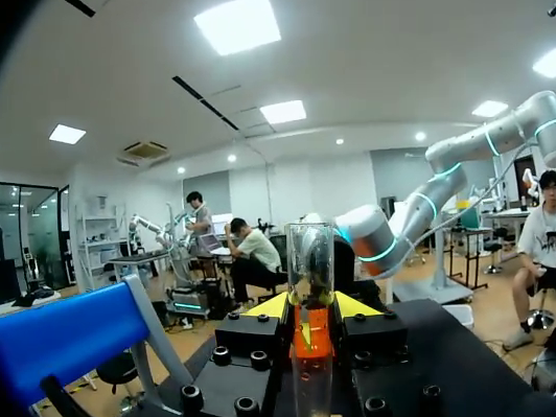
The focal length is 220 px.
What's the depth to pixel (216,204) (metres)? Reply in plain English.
I'd say 5.87 m.

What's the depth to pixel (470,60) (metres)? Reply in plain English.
I'd say 1.36 m.

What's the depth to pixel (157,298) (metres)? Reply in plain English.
I'd say 3.09 m.

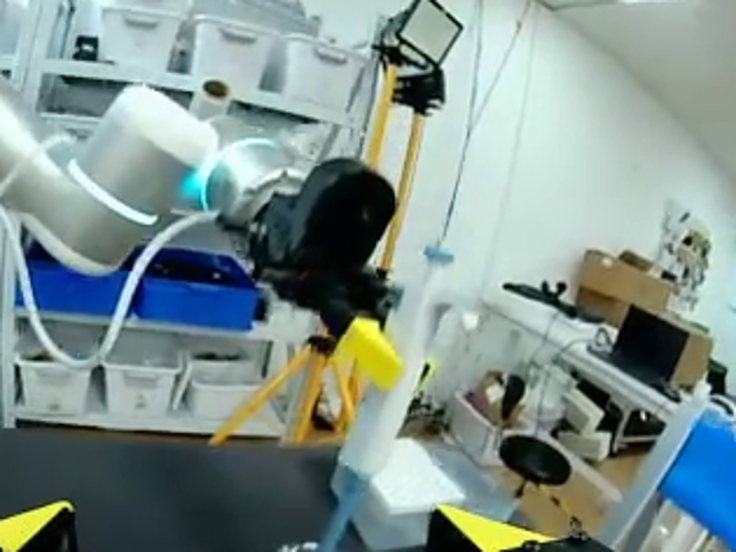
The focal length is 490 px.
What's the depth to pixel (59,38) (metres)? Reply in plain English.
I'd say 1.56 m.

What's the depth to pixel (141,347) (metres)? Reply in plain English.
I'd say 1.82 m.

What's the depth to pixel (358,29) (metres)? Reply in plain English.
I'd say 2.22 m.

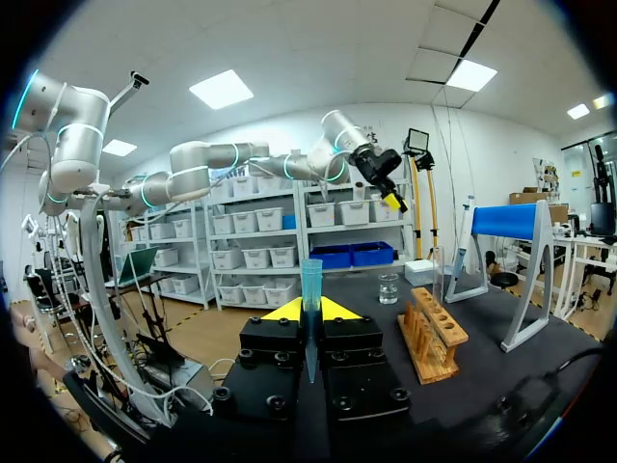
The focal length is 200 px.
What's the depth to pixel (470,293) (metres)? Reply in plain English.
I'd say 0.45 m.

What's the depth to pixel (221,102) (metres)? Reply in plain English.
I'd say 2.04 m.

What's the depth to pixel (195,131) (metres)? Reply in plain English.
I'd say 2.66 m.

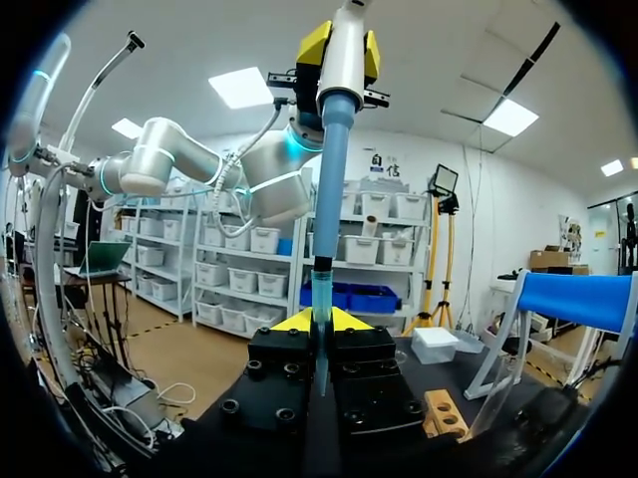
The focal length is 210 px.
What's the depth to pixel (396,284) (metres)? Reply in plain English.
I'd say 2.25 m.

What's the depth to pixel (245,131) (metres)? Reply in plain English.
I'd say 2.70 m.

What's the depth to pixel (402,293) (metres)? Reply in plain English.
I'd say 2.23 m.

